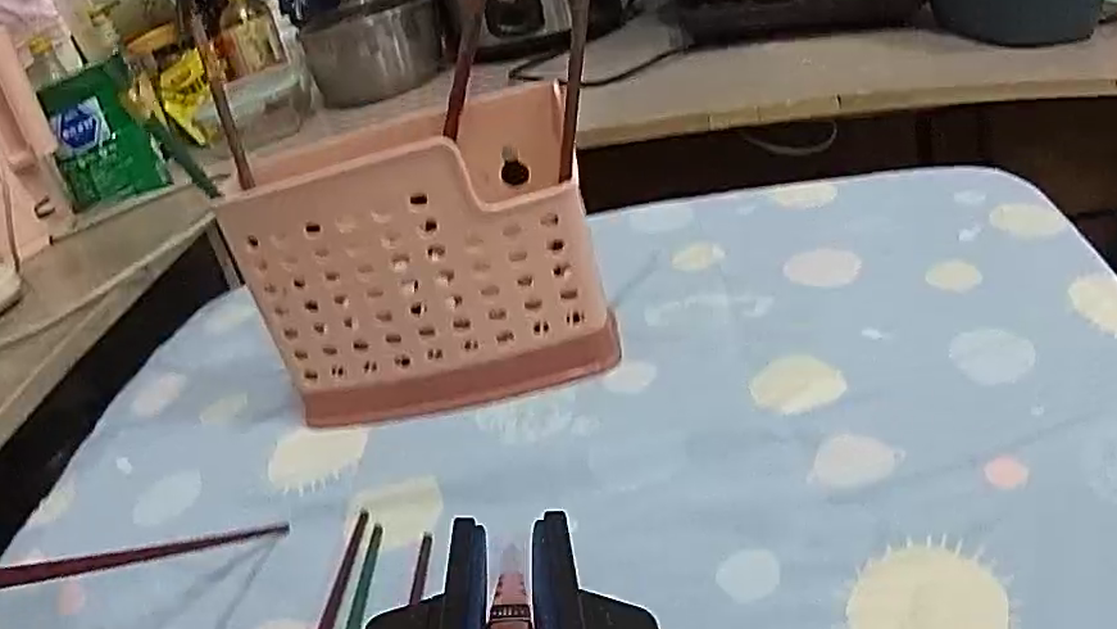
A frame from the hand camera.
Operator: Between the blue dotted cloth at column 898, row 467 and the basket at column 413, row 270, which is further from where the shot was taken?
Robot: Comparing the blue dotted cloth at column 898, row 467 and the basket at column 413, row 270, the more distant object is the basket.
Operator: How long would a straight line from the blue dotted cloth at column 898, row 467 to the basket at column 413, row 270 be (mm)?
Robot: The blue dotted cloth at column 898, row 467 and the basket at column 413, row 270 are 247 mm apart.
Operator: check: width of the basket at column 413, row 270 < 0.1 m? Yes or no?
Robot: no
